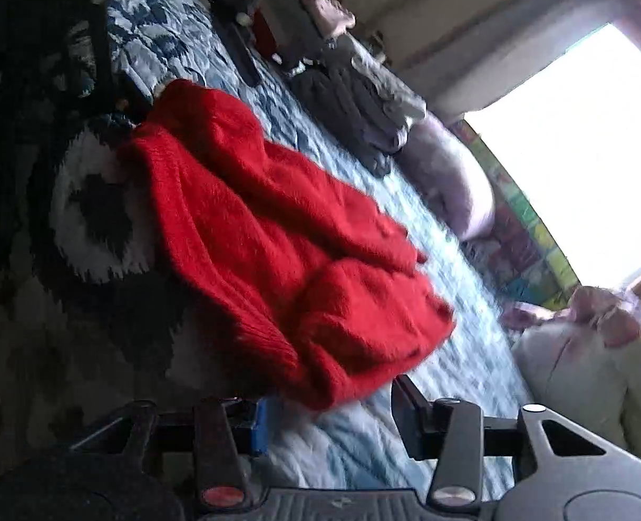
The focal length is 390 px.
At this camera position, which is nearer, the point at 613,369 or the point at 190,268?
the point at 190,268

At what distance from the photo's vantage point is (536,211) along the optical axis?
5.616ft

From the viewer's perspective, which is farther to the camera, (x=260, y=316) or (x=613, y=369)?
(x=613, y=369)

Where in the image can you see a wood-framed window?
[602, 155]

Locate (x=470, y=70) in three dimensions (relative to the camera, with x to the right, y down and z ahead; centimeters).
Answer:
(79.8, -104.7, 184.1)

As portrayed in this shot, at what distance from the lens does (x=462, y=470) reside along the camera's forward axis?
61 millimetres

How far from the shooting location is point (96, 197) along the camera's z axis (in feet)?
0.493

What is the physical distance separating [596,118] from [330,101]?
6.042 ft

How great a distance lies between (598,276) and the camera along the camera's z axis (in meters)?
1.597

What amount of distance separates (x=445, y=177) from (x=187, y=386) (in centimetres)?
140.6

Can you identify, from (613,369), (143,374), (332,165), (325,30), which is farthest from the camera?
(613,369)

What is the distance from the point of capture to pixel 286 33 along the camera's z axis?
24.21 inches

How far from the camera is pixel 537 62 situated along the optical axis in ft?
5.613

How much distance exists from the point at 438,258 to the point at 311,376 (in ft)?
2.272

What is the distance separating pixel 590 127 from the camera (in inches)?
64.45

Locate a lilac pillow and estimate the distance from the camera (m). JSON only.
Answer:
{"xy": [455, 181], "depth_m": 1.381}

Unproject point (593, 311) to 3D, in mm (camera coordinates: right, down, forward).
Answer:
(720, 124, 843)

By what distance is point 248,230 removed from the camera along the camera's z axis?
19.3 centimetres

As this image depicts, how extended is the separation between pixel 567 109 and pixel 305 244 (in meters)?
2.137
